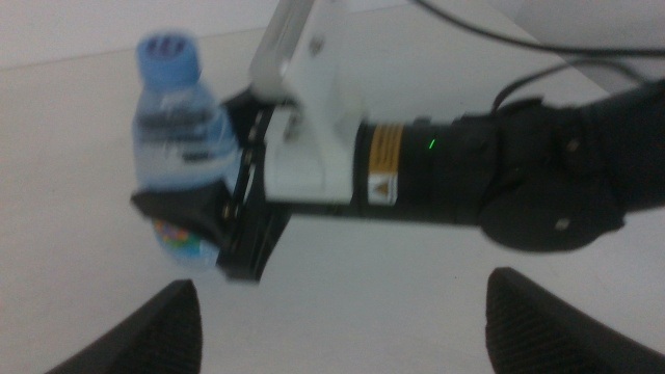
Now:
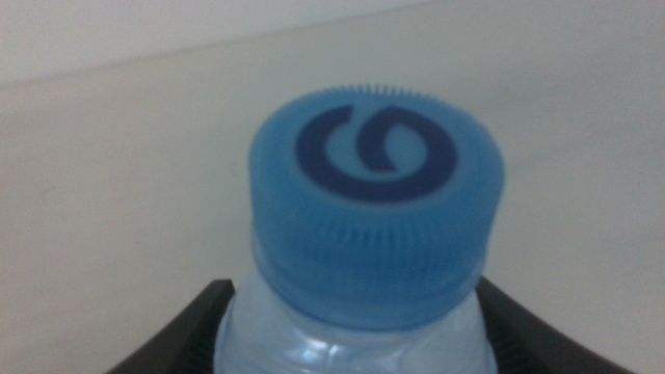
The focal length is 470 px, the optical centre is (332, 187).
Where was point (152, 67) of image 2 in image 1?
[51, 70]
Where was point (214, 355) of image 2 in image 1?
on the gripper
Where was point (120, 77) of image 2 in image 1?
[24, 78]
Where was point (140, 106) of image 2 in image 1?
[43, 101]
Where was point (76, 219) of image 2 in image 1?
[0, 183]
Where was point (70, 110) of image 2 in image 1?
out of view
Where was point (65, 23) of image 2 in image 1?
out of view
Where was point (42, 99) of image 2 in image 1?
out of view
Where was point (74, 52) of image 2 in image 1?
out of view
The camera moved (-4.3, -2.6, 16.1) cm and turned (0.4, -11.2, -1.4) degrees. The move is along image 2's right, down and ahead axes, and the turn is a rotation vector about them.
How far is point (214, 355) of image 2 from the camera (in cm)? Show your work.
Match in image 1: it moves with the camera, so can't triangulate
Estimated depth ~ 9.6 cm
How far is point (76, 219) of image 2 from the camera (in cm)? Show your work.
Match in image 1: (0, 183)
Lens distortion: small
Corrected for the turn = (0, 183) rotated by (-0.4, 11.2, 1.4) degrees = (123, 180)
Shift in x = 123 - 76 = 47 px
Pixels from centre = 123 - 332 = -209 px
Depth = (focal length * move right - pixels from centre * move ahead) / shift = (470 * (-4.3) - (-209) * 16.1) / 47 = (-2021 - (-3364.9)) / 47 = 1343.9 / 47 = 28.6 cm
